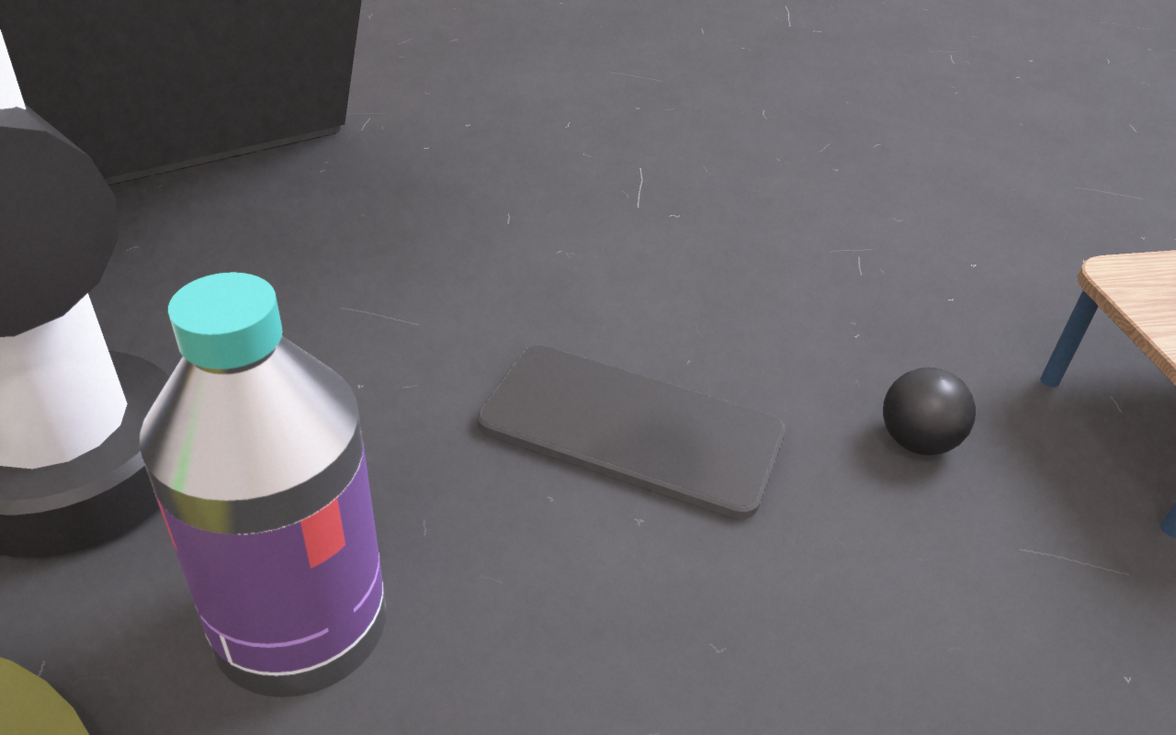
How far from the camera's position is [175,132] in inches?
24.02

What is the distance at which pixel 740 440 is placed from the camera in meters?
0.465

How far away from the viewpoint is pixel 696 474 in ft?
1.466

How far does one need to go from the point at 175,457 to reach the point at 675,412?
0.830 feet

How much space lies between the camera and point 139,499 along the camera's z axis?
40.7 cm

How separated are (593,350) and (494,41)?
42.2 cm

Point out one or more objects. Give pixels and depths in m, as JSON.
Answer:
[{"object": "bottle", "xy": [265, 493], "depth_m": 0.290}]

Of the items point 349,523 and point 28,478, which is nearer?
point 349,523

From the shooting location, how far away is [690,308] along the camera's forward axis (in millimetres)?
558

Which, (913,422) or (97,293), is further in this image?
(97,293)

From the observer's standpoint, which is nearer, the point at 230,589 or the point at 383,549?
the point at 230,589

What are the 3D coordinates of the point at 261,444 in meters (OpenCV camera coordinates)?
(-0.098, 0.023, 0.288)

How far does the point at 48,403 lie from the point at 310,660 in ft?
0.482

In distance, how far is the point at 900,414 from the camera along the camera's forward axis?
0.457 meters

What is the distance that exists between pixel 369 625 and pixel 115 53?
36.3 cm

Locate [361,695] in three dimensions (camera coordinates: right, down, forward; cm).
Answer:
(-8.6, 12.4, 36.3)

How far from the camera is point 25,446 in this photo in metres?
0.384

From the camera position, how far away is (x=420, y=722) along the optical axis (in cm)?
35.6
